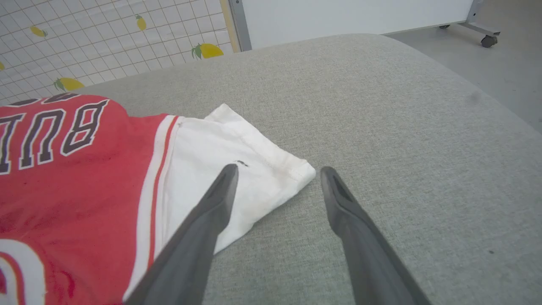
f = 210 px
Give the depth of the small caster wheel at [487, 40] relative to the camera. Reply in plain English.
Looking through the camera, the small caster wheel at [487, 40] is about 999 mm away.
Need depth of the point at [264, 162] from the camera. Reply in plain English.
From where the picture was taken, the point at [264, 162] is about 166 mm away.
Order the point at [133, 186] and the point at [485, 128] by distance to the camera: which is closest? Reply in plain English.
The point at [133, 186] and the point at [485, 128] differ in depth, and the closer of them is the point at [133, 186].
Depth reading at the point at [374, 163]? Reply in plain English.
The depth at the point at [374, 163] is 163 mm.
Quick one: depth of the point at [56, 27]? Reply in plain English.
The camera is separated from the point at [56, 27] by 672 mm.
Tell me whether the point at [143, 134] is closer to the camera than the point at [312, 68].
yes
What's the spatial distance between the small caster wheel at [487, 40] and the point at [264, 162]? Reply in plain English.
The Euclidean distance from the small caster wheel at [487, 40] to the point at [264, 162] measures 1485 mm.
